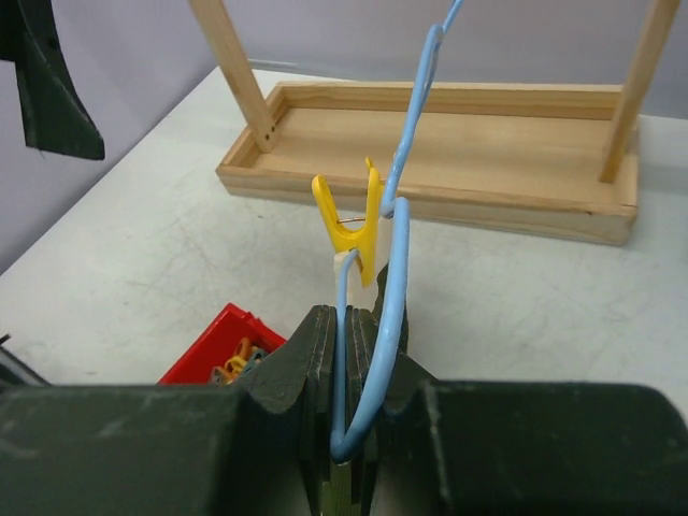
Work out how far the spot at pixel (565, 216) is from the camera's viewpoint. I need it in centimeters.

48.3 centimeters

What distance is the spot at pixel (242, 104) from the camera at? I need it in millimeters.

667 millimeters

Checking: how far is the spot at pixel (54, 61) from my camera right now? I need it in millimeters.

245 millimeters

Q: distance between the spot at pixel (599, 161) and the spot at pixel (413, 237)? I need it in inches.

10.4 inches

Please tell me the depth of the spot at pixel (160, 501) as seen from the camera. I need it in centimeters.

2.8 centimeters

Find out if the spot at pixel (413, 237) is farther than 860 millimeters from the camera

No

